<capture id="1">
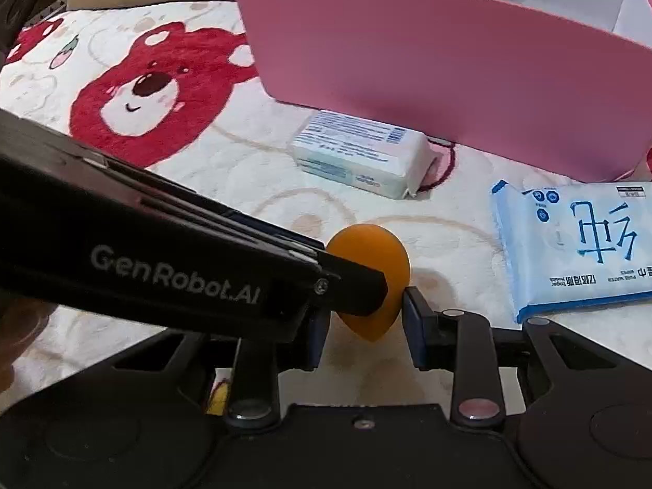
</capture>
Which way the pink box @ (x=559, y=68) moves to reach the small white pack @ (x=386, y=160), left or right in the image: left.
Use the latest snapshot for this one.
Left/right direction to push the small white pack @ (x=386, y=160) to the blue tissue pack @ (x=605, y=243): right.
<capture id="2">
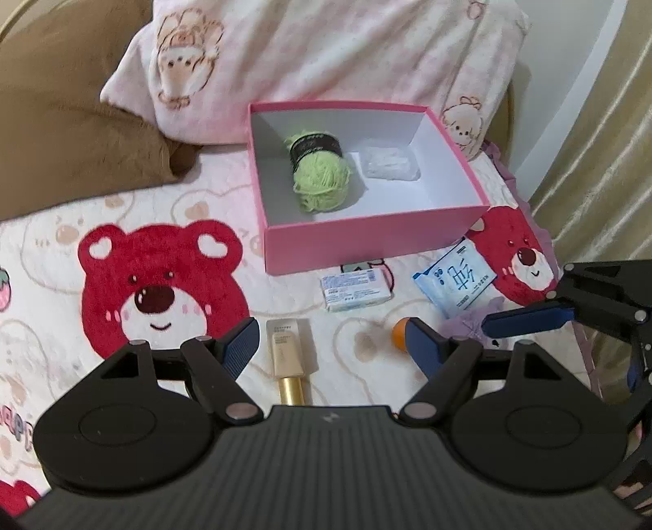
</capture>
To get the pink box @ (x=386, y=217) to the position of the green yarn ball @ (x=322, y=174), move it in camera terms 69 millimetres left, 65 millimetres up and 62 millimetres forward.
